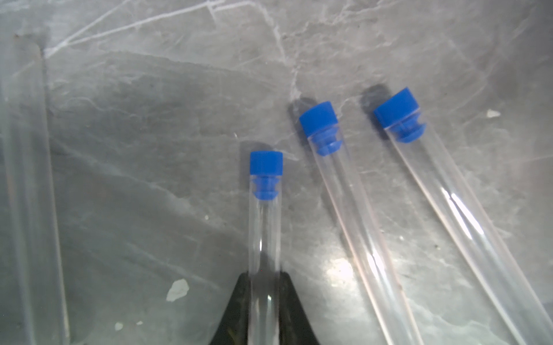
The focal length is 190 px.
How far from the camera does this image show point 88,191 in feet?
0.325

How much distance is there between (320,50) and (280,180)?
0.062 metres

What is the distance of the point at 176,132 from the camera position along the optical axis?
0.097m

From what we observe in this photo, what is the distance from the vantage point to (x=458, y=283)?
0.298 ft

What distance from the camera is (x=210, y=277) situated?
0.317 ft

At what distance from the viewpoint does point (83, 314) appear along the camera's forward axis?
0.327 feet

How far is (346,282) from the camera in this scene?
93mm

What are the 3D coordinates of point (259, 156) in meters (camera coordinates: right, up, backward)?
(-0.004, 0.007, -0.087)

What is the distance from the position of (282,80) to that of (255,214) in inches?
2.47

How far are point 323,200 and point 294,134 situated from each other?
3.3 cm

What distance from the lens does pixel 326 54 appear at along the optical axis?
9.3cm

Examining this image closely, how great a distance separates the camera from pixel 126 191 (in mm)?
98

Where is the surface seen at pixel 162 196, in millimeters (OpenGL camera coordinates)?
(-53, -11, -97)

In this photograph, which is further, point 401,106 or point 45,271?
point 45,271

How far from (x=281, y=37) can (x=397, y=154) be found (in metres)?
0.077
